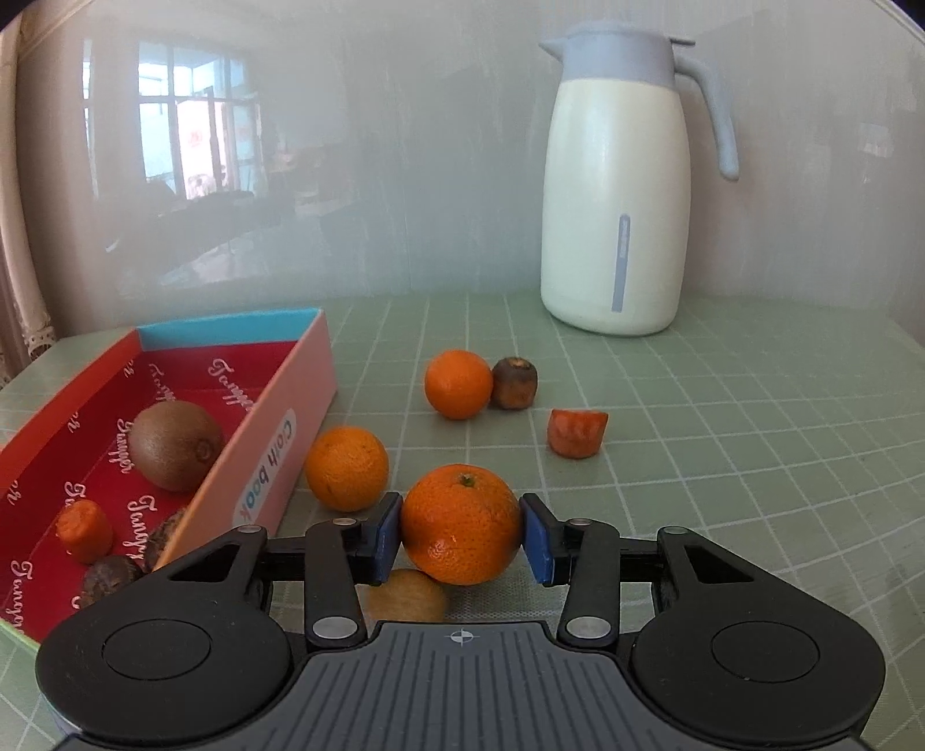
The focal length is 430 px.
**Question:** The brown stub at x=515, y=383: how wide?
**Answer:** Something like 2.6 centimeters.

**Question:** What gripper opening do I need for the carrot chunk at x=577, y=432?
**Answer:** The carrot chunk at x=577, y=432: about 2.9 centimeters.

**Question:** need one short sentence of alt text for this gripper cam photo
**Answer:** A black gripper holds an orange fruit over a green tiled-pattern table, with a box on the left and a white jug behind.

**Question:** Need the farther of the carrot chunk at x=577, y=432 and the mandarin at x=461, y=524 from the camera.
**Answer:** The carrot chunk is the farther one.

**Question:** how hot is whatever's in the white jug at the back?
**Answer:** Can't tell from a photo.

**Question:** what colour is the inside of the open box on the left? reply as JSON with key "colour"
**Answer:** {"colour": "red"}

**Question:** What distance separates the kiwi at x=175, y=445 from the camera?
**Answer:** Looks like 17.7 centimeters.

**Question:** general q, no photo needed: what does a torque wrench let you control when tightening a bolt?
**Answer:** The torque applied to it.

